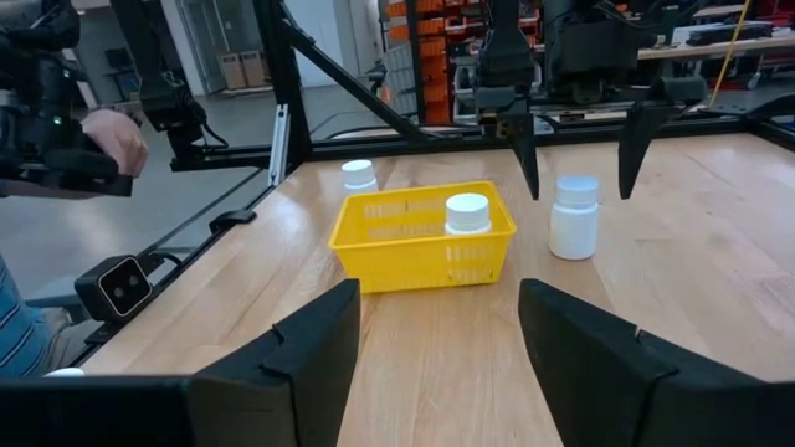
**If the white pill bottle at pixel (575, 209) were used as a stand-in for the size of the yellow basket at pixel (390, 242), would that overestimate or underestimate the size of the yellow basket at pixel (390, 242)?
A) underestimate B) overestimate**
A

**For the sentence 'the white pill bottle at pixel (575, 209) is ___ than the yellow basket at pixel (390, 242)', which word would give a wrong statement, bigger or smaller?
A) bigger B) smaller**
A

